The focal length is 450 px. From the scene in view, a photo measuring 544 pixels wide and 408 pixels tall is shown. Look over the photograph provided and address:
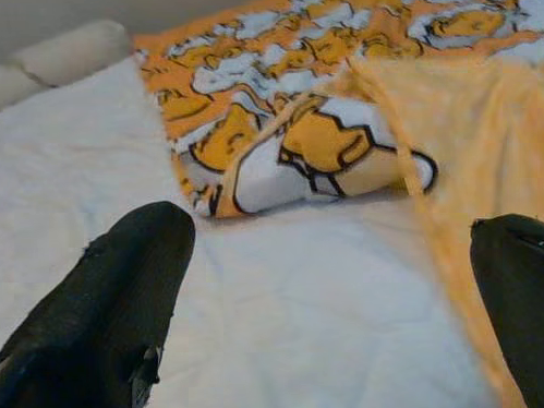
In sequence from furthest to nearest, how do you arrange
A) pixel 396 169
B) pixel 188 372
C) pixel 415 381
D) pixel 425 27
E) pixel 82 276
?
pixel 425 27, pixel 396 169, pixel 188 372, pixel 415 381, pixel 82 276

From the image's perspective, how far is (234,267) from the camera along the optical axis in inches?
16.02

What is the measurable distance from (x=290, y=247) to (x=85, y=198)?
1.105 feet

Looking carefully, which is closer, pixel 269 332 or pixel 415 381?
pixel 415 381

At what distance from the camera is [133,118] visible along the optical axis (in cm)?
79.5

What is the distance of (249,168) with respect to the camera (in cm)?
44.4

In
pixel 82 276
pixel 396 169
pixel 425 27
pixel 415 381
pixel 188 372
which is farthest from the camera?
pixel 425 27

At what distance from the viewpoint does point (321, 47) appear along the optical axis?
0.795 m

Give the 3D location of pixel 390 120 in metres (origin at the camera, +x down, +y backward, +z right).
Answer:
(-0.074, -0.391, 0.105)

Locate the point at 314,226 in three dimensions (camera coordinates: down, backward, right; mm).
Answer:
(21, -415, 39)

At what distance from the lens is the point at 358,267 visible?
0.363m

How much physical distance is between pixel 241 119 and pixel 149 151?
162 mm

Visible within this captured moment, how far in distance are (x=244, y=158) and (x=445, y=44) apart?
402 millimetres

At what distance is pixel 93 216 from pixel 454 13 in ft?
2.179

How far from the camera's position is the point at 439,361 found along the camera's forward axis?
295mm

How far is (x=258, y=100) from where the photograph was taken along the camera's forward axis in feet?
2.120

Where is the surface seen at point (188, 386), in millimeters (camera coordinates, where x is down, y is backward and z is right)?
(133, -330, -61)

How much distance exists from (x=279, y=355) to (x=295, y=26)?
77.8cm

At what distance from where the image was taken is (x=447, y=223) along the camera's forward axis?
0.335m

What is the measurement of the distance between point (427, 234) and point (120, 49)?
1.082 metres

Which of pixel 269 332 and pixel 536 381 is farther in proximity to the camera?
pixel 269 332

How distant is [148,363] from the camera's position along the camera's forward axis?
0.077m
